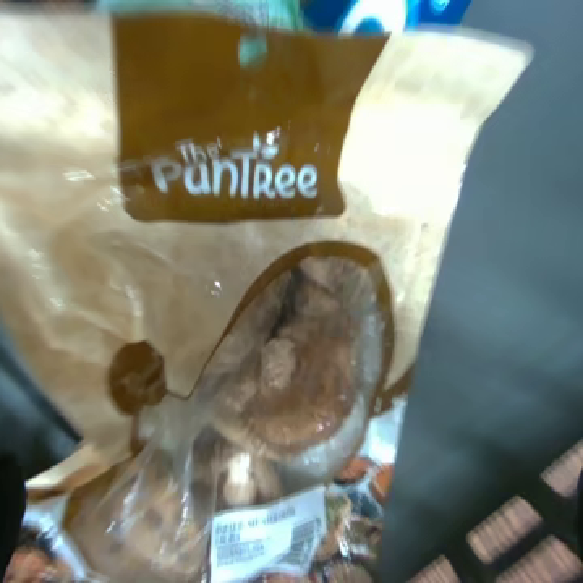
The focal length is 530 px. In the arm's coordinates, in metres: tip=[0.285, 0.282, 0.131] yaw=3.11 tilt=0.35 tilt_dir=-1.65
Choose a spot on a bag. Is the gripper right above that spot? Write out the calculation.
Bag: pixel (256, 318)
Spot straight below the gripper: (286, 363)
Offset right in the image ≈ -0.011 m
Offset up in the image ≈ 0.017 m
Image right, in the arm's axes = (cos(yaw), sin(yaw)) = (cos(3.11), sin(3.11)) = (-1.000, 0.032)
Image up, in the arm's axes = (-sin(yaw), cos(yaw)) = (-0.032, -1.000)
Move = offset right · image right + offset up · image up = -0.011 · (-1.000, 0.032) + 0.017 · (-0.032, -1.000) = (0.010, -0.017) m
New position = tip + move = (0.285, 0.282) + (0.010, -0.017) = (0.295, 0.265) m
Distance to move = √(0.010² + (-0.017)²) = 0.01972 m
Lined up (within 0.02 m)? 0.01972 < 0.02, so yes
